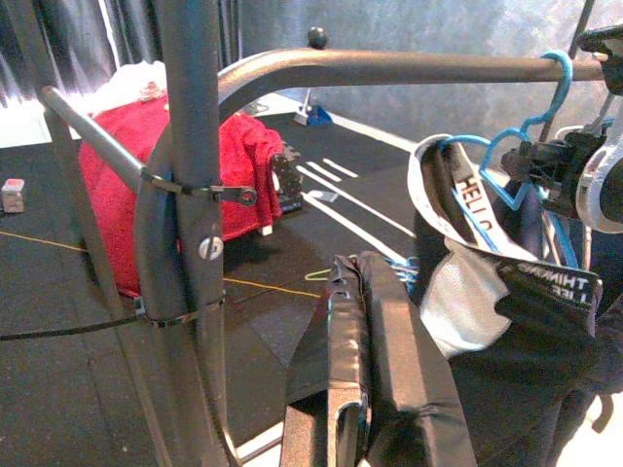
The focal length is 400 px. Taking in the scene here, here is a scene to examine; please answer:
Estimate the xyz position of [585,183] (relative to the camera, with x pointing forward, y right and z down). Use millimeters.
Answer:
(311, 215, -38)

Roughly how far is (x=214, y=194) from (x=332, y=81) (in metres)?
0.109

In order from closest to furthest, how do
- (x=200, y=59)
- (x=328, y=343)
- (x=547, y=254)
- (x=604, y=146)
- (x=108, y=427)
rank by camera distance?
(x=328, y=343), (x=200, y=59), (x=604, y=146), (x=547, y=254), (x=108, y=427)

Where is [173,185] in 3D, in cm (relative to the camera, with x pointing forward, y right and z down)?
(19.6, -7.1, -2.3)

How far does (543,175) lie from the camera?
35.4cm

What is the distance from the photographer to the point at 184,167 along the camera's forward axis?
0.193 m

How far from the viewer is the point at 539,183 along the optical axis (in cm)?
36.3

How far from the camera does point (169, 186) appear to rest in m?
0.196

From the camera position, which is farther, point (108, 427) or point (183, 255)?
point (108, 427)

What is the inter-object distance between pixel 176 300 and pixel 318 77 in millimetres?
158

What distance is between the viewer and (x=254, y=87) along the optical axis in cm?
22.0

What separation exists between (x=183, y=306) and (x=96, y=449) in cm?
85.2

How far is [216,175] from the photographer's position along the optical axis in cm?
20.4

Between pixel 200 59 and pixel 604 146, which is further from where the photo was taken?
pixel 604 146

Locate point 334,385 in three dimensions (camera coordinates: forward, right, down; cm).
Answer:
(6.3, 0.3, 2.5)

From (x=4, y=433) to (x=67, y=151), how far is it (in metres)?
0.761

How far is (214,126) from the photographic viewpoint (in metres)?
0.193

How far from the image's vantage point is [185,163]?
19.3 cm

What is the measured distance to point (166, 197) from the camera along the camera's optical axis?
0.200 meters

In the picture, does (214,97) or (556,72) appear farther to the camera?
(556,72)

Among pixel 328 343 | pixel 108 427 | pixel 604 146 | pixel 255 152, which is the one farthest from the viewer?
pixel 255 152

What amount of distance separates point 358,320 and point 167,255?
6.42 inches

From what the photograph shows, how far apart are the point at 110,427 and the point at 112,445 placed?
0.045 m
